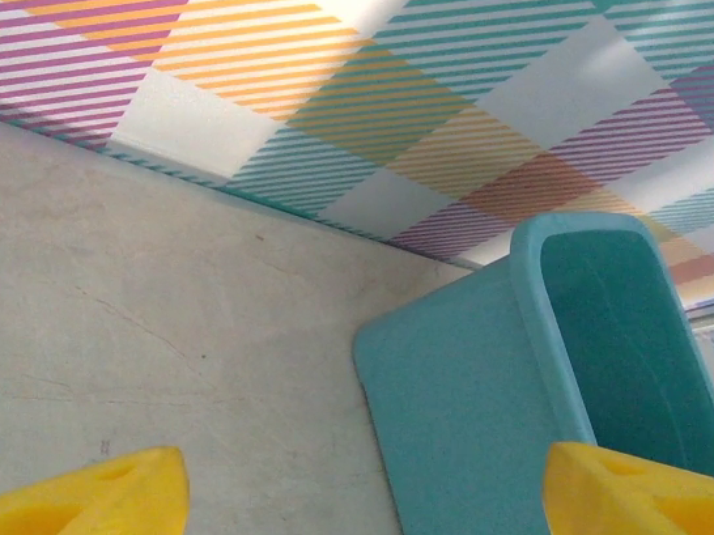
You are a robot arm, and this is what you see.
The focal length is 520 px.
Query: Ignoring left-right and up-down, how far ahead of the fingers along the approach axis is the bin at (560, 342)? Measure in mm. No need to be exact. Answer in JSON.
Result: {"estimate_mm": 159}
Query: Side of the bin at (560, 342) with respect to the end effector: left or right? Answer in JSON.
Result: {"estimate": "right"}
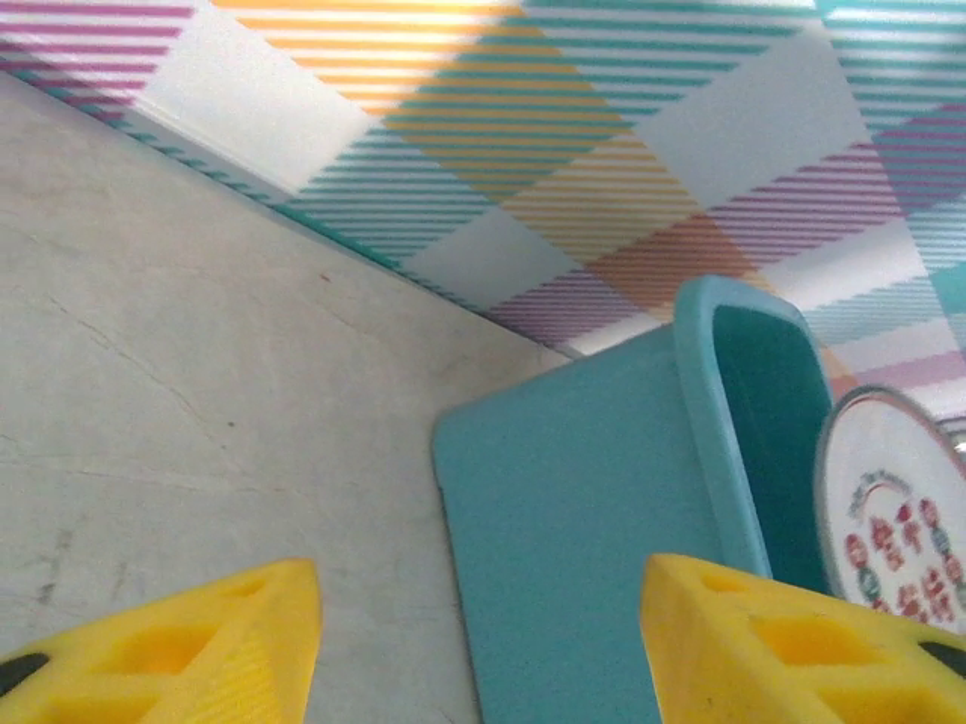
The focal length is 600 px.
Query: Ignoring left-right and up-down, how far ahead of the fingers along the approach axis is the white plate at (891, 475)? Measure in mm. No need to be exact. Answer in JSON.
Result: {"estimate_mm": 184}
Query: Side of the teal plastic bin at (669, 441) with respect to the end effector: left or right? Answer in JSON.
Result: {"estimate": "right"}
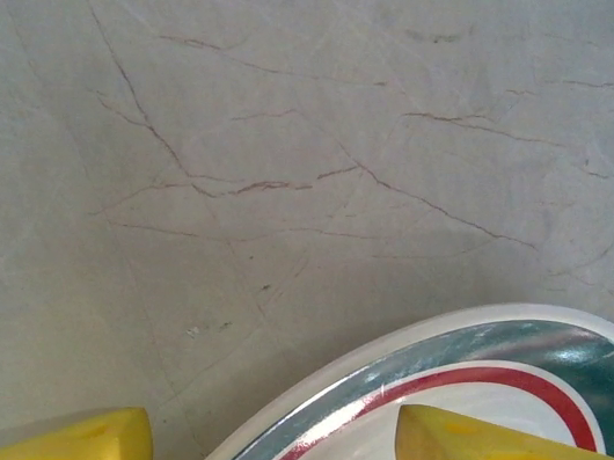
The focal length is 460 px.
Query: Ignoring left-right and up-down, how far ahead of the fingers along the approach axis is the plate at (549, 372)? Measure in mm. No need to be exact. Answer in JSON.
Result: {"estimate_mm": 24}
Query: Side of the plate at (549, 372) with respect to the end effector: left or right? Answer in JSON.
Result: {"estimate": "right"}
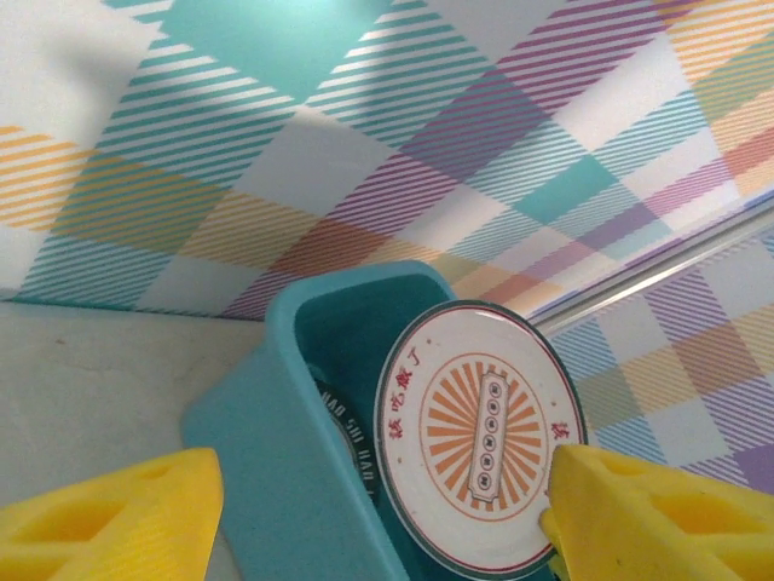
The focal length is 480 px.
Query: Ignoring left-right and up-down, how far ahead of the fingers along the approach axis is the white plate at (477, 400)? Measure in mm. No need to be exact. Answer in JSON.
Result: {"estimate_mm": 202}
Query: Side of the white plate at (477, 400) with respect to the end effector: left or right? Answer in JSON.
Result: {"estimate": "right"}
